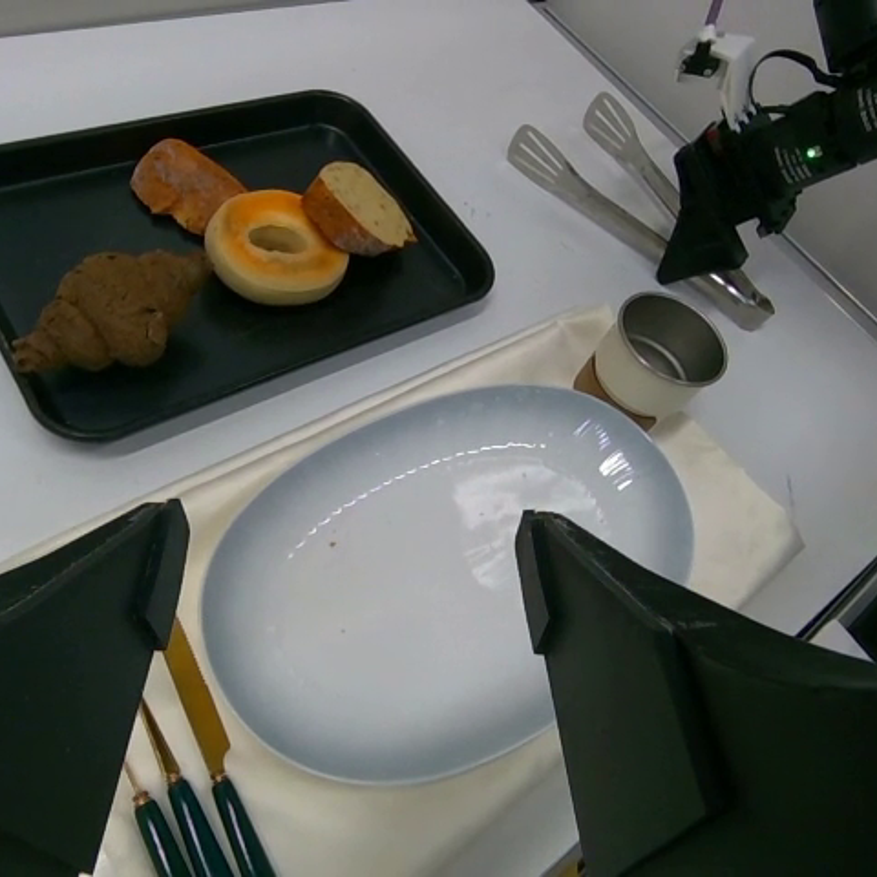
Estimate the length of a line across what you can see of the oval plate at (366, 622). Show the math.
Physical size ≈ 19.4 cm
Edge pixels: (364, 427), (533, 737)
Size in the image = √((533 − 364)² + (737 − 427)²) = 353 px
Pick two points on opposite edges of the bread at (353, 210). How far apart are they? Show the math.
Physical size ≈ 6.6 cm
Edge pixels: (319, 173), (388, 249)
Size in the image = √((388 − 319)² + (249 − 173)²) = 103 px
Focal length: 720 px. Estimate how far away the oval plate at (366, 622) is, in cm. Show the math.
Depth = focal length × physical size ÷ size in the image = 720 × 19.4 ÷ 353 = 39.6 cm
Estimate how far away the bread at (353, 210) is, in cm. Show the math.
Depth = focal length × physical size ÷ size in the image = 720 × 6.6 ÷ 103 = 46.1 cm
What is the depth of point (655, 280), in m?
0.62
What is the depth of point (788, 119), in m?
0.50
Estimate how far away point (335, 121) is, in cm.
60.2
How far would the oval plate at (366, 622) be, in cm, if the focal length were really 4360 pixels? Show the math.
Depth = focal length × physical size ÷ size in the image = 4360 × 19.4 ÷ 353 = 239.6 cm
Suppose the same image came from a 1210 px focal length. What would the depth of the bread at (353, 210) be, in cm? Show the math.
Depth = focal length × physical size ÷ size in the image = 1210 × 6.6 ÷ 103 = 77.5 cm
